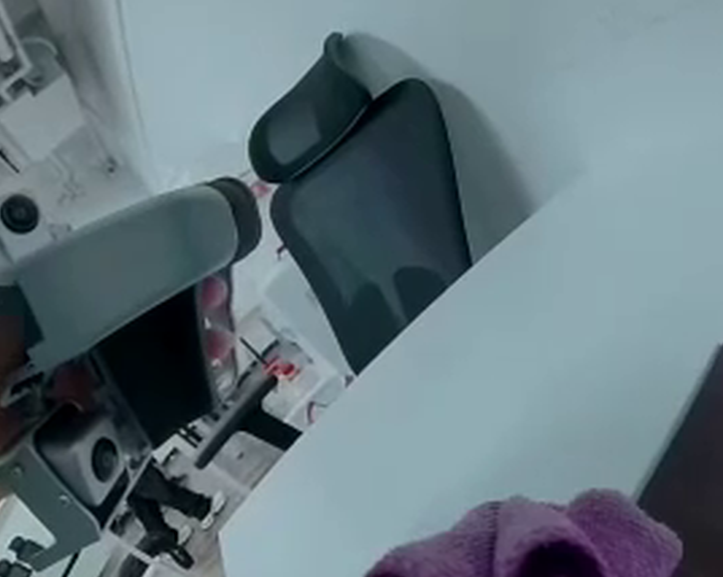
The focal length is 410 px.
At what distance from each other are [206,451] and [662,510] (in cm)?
84.8

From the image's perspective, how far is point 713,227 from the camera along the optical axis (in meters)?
0.220

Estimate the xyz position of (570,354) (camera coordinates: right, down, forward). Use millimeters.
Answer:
(114, 33, 209)

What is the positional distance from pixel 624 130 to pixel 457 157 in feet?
1.032

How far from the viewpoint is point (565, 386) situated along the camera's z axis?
189 millimetres

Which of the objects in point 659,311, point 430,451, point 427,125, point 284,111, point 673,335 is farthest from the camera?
point 284,111

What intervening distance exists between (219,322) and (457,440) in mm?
134

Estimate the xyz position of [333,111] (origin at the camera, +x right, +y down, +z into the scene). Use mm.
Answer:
(-62, -310, 782)

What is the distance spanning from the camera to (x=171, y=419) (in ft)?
0.572

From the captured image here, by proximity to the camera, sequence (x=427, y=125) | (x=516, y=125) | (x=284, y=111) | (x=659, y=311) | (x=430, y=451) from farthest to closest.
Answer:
(x=284, y=111) → (x=427, y=125) → (x=516, y=125) → (x=430, y=451) → (x=659, y=311)

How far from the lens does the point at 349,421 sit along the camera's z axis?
33.6cm

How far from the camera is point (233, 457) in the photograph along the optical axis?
273.4 centimetres

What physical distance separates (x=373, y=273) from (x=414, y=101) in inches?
13.12

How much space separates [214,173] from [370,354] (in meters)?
0.896

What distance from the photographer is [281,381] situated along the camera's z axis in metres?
1.868

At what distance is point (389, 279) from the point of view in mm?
833

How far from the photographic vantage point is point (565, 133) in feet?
1.679

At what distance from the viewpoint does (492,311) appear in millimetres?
323

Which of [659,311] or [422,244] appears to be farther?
[422,244]

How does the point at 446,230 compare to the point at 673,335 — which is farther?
the point at 446,230

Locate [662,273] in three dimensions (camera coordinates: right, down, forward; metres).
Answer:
(0.181, -0.021, 0.214)

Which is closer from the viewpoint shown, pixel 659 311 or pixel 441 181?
pixel 659 311

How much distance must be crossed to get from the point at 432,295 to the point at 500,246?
1.041 ft
